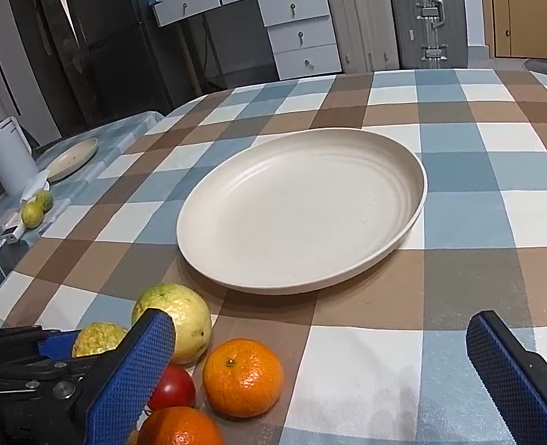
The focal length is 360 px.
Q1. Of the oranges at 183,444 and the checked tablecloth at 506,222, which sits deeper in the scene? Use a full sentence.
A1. Seen from the camera, of the oranges at 183,444 and the checked tablecloth at 506,222 the further one is the checked tablecloth.

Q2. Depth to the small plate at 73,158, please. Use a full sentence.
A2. The small plate at 73,158 has a depth from the camera of 87.0 centimeters.

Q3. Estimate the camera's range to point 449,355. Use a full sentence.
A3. In this image, the depth of point 449,355 is roughly 16.2 centimeters.

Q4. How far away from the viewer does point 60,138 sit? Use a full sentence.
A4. From the viewpoint of this photo, point 60,138 is 269.4 centimeters away.

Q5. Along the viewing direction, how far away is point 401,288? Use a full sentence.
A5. The distance between the camera and point 401,288 comes out to 20.7 centimeters.

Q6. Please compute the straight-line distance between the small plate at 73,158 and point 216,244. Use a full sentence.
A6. As the crow flies, the small plate at 73,158 to point 216,244 is 80.6 centimeters.

